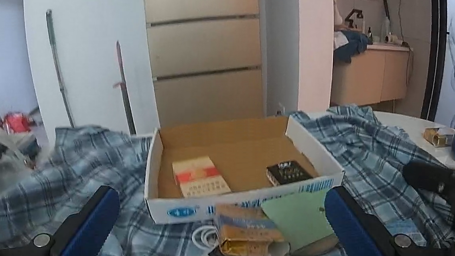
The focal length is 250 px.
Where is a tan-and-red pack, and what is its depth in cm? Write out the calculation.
Position in the image: (199, 176)
Edges: (175, 182), (220, 174)
Span in pixels = √((220 − 175)² + (182 − 174)²) = 46 px
True span ≈ 5.8 cm
Depth = focal length × true span / span in pixels = 250 × 5.8 / 46 = 31.5 cm
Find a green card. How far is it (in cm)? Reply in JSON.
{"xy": [297, 218], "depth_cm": 23.0}
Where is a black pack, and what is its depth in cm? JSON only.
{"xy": [287, 172], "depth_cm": 31.3}
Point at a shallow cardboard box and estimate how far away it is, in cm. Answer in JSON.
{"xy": [315, 153], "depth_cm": 34.9}
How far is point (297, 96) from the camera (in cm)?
138.0
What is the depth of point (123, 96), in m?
1.241
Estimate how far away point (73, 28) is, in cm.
132.8
